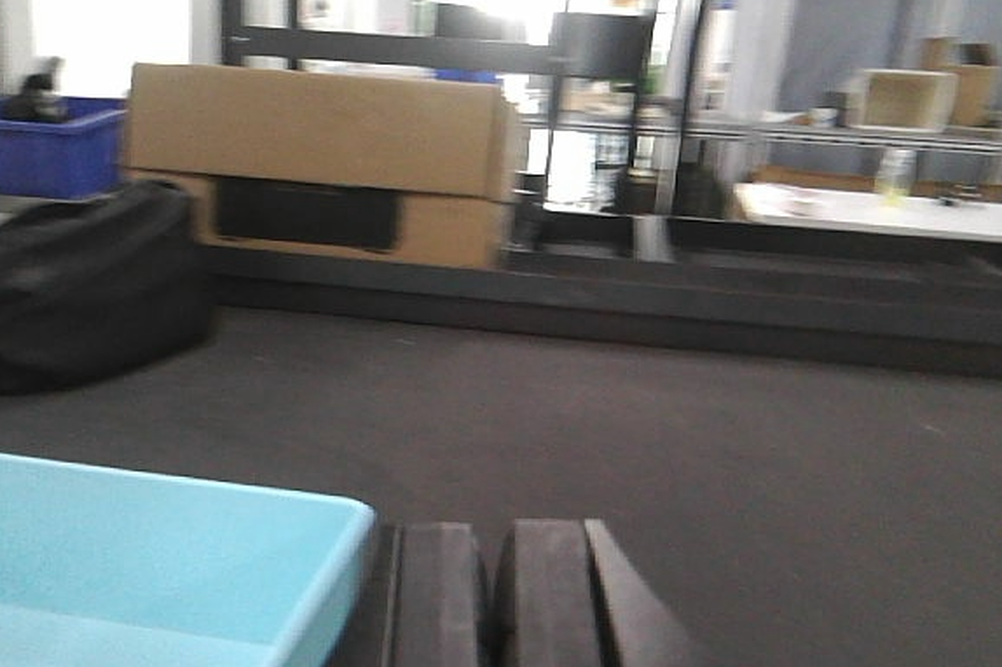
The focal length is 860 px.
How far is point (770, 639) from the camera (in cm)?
53.5
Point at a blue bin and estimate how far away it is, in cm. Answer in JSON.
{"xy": [35, 158], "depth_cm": 157.9}
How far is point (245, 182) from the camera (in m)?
1.02
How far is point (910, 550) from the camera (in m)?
0.64
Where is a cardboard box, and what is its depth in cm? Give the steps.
Position in the image: (435, 144)
Opposite edges: (313, 252), (328, 75)
Apparent size = √((328 - 313)² + (252 - 75)²) = 178 px
True size ≈ 20.5 cm
Depth = focal length · true size / apparent size = 860 · 20.5 / 178 = 99.0 cm
